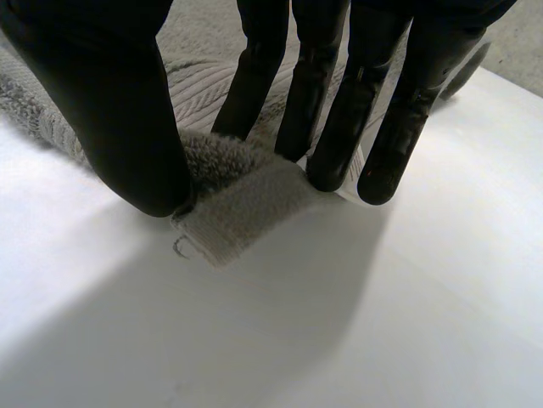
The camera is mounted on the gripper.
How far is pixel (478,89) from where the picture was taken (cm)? 44.0
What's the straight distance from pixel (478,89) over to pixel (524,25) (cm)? 15.8
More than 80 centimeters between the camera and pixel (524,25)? no
